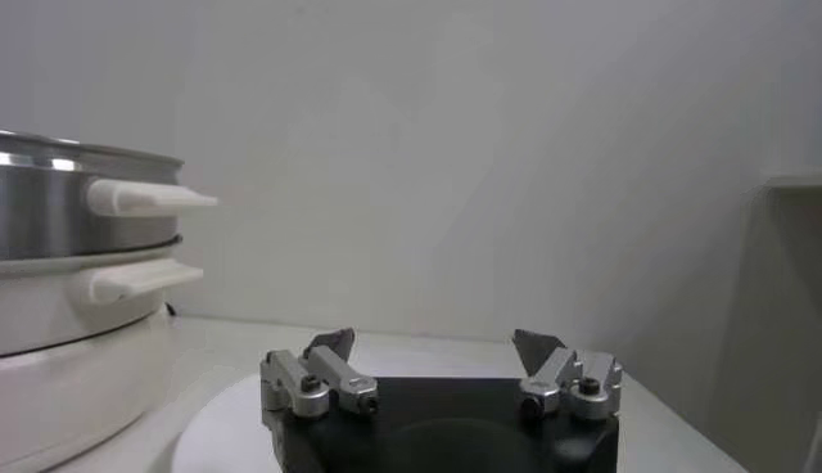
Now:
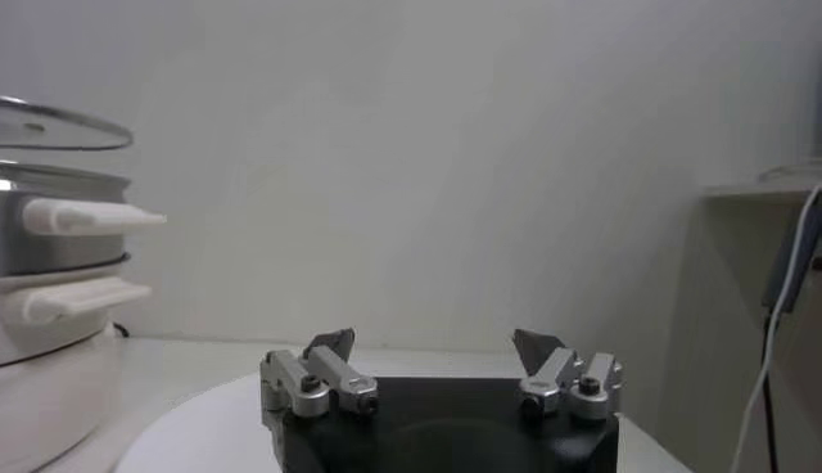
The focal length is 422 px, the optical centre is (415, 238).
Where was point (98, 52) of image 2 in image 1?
[147, 35]
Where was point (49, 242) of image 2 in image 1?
[108, 223]
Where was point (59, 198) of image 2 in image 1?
[119, 179]
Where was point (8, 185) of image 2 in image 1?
[71, 166]
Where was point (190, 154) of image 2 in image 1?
[234, 138]
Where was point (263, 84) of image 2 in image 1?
[307, 66]
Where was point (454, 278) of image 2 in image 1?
[496, 267]
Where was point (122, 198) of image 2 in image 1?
[175, 180]
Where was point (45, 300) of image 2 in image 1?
[108, 280]
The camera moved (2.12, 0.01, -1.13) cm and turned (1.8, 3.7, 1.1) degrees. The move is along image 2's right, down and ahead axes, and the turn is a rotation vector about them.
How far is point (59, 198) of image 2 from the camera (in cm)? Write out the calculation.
Match in image 1: (119, 179)
Lens distortion: small
Without the rotation = (119, 179) rotated by (-1.8, -3.7, -1.1) degrees = (77, 196)
Parallax in x = 77 − 59 = 18 px
Pixels from centre = 77 − 415 = -338 px
Depth = (focal length × move right − pixels from centre × move ahead) ÷ parallax = (422 × 2.12 − (-338) × (-1.13)) ÷ 18 = (894.64 − 381.94) ÷ 18 = 512.7 ÷ 18 = 28.5 cm
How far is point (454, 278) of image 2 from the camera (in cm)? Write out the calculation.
Match in image 1: (496, 267)
Lens distortion: small
Without the rotation = (496, 267) rotated by (-1.8, -3.7, -1.1) degrees = (469, 279)
Parallax in x = 469 − 454 = 15 px
Pixels from centre = 469 − 415 = 54 px
Depth = (focal length × move right − pixels from centre × move ahead) ÷ parallax = (422 × 2.12 − 54 × (-1.13)) ÷ 15 = (894.64 − (-61.02)) ÷ 15 = 955.66 ÷ 15 = 63.7 cm
